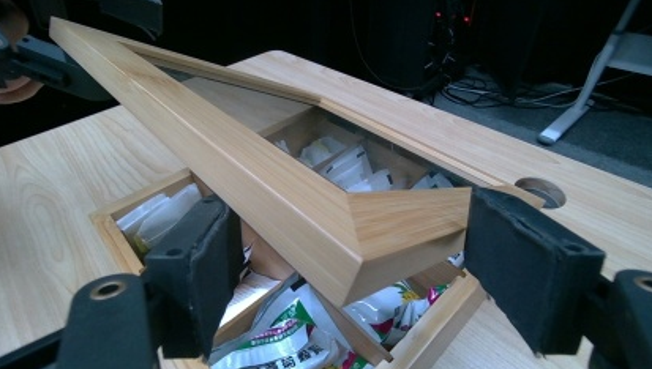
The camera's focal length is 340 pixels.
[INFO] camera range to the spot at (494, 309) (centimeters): 26
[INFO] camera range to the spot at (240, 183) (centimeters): 9
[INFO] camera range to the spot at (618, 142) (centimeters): 153
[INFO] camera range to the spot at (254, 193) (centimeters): 9
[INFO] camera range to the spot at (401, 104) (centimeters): 51
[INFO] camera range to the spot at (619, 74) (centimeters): 168
